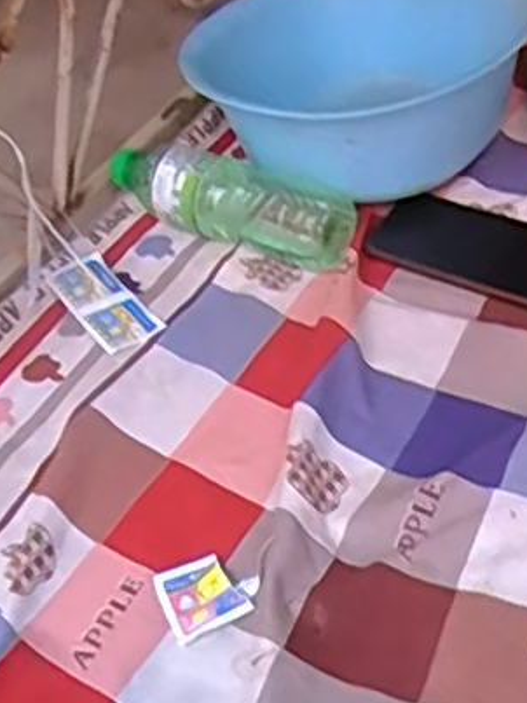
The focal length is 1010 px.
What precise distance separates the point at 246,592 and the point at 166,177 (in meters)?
0.35

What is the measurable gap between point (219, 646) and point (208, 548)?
0.06 m

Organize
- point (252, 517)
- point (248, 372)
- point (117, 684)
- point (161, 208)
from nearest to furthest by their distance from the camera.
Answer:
1. point (117, 684)
2. point (252, 517)
3. point (248, 372)
4. point (161, 208)

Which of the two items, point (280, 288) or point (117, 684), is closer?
point (117, 684)

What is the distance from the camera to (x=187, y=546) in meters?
0.59

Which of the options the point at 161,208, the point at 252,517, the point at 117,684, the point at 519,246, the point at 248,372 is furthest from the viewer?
the point at 519,246

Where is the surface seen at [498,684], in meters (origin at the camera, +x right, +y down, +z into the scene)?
(0.120, 0.170, 0.499)

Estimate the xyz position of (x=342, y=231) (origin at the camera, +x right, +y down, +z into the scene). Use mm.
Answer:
(59, -89, 756)

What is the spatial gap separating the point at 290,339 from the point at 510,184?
0.24 meters

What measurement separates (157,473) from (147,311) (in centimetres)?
15.7

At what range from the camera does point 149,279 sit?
784mm

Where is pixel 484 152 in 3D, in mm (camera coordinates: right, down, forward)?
(178, -159, 817)

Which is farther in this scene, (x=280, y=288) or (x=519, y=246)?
(x=519, y=246)

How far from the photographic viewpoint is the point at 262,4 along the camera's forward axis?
2.770 ft

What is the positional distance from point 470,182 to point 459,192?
0.64 inches

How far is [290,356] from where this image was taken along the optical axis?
2.256ft

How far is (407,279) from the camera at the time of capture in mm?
738

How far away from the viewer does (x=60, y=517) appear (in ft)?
2.01

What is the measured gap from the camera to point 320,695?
1.651 feet

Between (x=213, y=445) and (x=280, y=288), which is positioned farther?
(x=280, y=288)

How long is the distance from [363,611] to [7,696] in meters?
0.19

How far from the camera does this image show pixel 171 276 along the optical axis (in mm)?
786

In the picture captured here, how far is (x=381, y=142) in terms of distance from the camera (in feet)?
2.42
